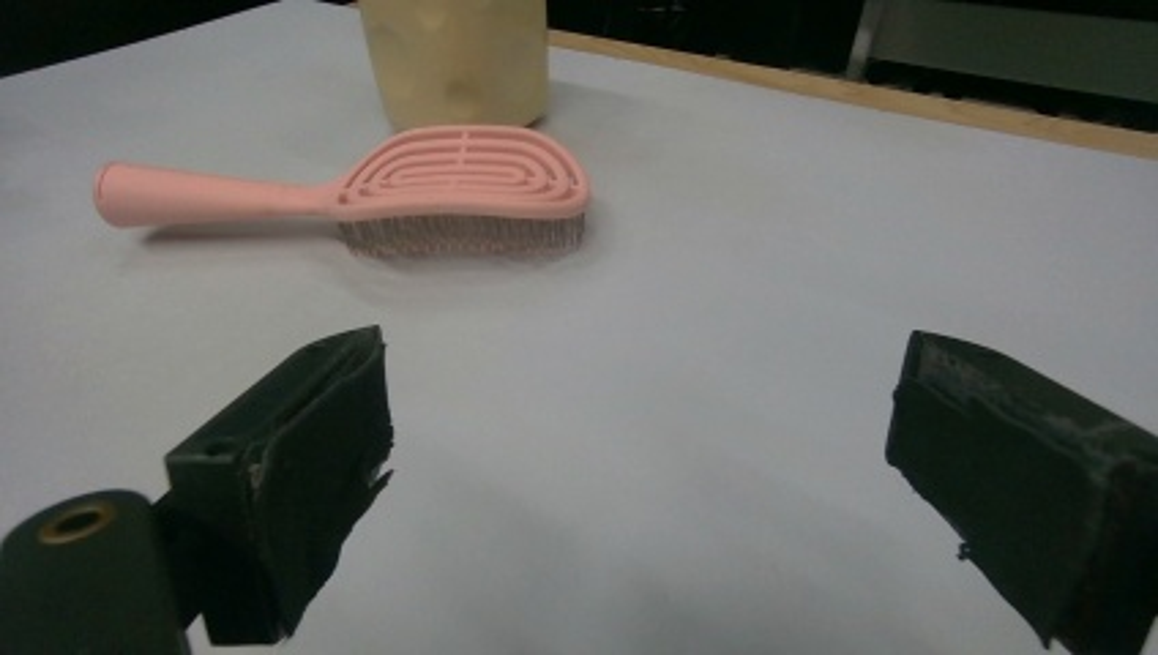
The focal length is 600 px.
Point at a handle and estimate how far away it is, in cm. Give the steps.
Position in the image: (143, 195)
Edge pixels: (94, 195), (323, 195)
Size in pixels = 323 − 94 = 229 px
True size ≈ 10.1 cm
Distance = focal length × true size / size in pixels = 600 × 10.1 / 229 = 26.5 cm
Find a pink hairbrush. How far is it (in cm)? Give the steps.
Position in the image: (460, 189)
Edge pixels: (94, 196), (588, 188)
Size in pixels = √((588 − 94)² + (196 − 188)²) = 494 px
True size ≈ 22.2 cm
Distance = focal length × true size / size in pixels = 600 × 22.2 / 494 = 27.0 cm
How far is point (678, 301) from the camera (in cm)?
24.6
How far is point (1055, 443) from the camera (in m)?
0.063
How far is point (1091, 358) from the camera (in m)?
0.215
